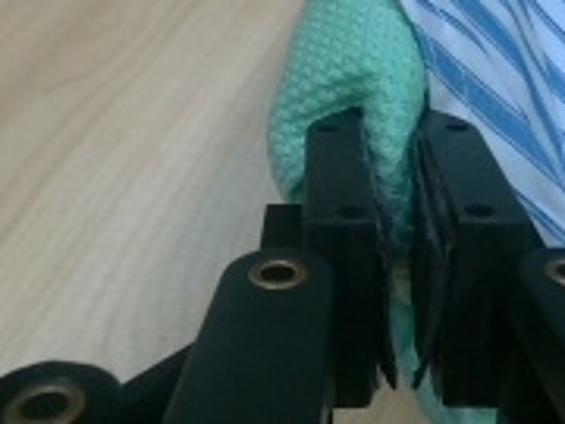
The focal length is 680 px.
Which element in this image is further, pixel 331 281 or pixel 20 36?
pixel 20 36

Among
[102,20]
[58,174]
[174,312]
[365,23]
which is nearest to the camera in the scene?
[365,23]

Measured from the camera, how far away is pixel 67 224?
0.211m

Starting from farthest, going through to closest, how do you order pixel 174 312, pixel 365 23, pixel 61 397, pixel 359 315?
pixel 174 312 → pixel 365 23 → pixel 359 315 → pixel 61 397

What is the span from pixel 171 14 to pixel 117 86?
0.034 meters

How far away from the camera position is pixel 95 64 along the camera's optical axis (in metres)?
0.236

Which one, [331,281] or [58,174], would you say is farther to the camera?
[58,174]

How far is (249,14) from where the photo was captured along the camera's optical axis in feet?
0.785

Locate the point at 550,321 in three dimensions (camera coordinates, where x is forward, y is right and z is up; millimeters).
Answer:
(63, 25, -10)

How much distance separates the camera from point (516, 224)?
3.00 inches

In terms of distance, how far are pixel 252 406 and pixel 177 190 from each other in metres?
0.158

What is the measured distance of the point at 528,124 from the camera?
10.3cm

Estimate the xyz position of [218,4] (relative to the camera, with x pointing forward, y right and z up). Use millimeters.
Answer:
(242, -23, 74)

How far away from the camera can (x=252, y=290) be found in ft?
0.241

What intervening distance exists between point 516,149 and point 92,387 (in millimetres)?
70

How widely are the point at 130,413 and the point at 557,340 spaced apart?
0.040m

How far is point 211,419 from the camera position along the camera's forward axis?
0.058m

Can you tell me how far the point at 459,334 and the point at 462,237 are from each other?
0.012 m

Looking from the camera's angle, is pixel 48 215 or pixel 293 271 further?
pixel 48 215

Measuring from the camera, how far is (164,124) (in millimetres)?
223

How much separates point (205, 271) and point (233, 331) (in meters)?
0.134

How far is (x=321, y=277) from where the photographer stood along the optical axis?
0.243 ft

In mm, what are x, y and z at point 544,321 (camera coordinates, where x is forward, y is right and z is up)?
(64, 25, -11)
